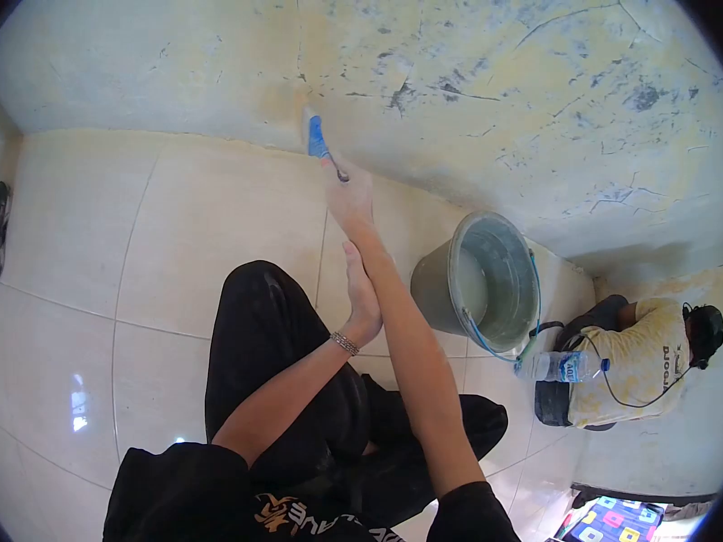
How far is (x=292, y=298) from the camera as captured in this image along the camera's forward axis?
0.340 metres

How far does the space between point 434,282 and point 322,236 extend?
0.258 m

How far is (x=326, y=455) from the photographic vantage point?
365 millimetres

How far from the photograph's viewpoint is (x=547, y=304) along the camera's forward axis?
863 mm

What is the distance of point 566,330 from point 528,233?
1.374ft

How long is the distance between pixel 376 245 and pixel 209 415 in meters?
0.338

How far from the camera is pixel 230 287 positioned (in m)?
0.330

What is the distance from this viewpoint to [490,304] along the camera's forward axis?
0.623 m

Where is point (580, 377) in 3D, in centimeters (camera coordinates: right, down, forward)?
(56.8, 26.7, 51.1)

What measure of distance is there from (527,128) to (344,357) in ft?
1.666

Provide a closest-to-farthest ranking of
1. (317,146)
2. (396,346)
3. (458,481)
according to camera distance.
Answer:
(458,481), (396,346), (317,146)

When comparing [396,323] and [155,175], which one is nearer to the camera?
[396,323]

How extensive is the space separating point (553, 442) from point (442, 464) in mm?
1024

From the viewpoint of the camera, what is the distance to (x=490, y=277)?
0.631 meters

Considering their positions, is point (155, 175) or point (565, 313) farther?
point (565, 313)

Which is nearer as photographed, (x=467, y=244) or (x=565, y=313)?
(x=467, y=244)

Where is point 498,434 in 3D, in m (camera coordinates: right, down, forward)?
(0.281, 0.325, 0.440)

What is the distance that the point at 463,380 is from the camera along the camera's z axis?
0.646m

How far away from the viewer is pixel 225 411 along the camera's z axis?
1.010 ft

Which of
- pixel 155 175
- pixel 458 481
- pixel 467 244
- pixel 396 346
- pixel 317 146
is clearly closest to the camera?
pixel 458 481

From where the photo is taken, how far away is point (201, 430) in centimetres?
32.5

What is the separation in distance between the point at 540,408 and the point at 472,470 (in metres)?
0.757

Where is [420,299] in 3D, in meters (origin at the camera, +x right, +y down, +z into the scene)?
(0.130, 0.063, 0.599)
